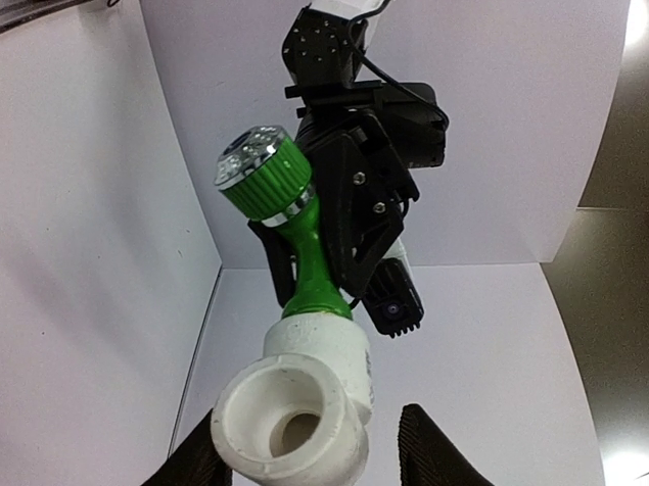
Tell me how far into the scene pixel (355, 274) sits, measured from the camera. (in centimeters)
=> 14.8cm
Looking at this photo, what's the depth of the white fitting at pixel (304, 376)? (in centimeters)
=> 8.1cm
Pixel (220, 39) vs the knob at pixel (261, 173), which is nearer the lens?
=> the knob at pixel (261, 173)
